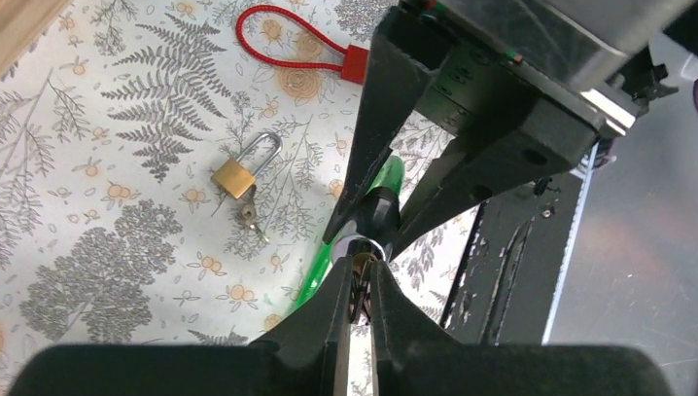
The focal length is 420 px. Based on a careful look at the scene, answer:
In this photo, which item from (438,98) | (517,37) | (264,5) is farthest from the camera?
(264,5)

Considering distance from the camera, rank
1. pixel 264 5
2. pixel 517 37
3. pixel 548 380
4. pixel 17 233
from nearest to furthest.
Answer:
1. pixel 548 380
2. pixel 517 37
3. pixel 17 233
4. pixel 264 5

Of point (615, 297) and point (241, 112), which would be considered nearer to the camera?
point (241, 112)

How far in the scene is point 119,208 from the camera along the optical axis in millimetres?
355

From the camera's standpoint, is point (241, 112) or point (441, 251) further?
point (441, 251)

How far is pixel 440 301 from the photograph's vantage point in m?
0.43

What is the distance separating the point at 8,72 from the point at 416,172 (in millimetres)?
366

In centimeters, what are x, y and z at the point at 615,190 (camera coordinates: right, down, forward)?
(34.5, -1.0, 52.2)

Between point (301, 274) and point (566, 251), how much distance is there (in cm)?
31.5

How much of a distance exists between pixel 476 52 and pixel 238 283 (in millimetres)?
311

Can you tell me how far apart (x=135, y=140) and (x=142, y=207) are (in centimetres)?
5.9

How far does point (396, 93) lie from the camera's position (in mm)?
133

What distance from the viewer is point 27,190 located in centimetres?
33.9

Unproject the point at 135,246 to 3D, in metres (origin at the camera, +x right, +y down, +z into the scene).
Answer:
(-0.177, 0.041, 0.354)

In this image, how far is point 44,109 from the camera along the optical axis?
0.35 meters

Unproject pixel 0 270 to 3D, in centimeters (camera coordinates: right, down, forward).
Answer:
(-26.4, 5.5, 32.4)

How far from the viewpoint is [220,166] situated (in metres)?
0.39

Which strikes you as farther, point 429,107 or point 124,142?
point 124,142

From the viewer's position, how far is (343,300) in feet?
0.33

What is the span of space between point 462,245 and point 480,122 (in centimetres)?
30.5

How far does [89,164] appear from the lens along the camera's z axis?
13.97 inches

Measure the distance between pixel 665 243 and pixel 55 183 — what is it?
27.13 inches

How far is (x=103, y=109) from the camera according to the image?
0.37 metres
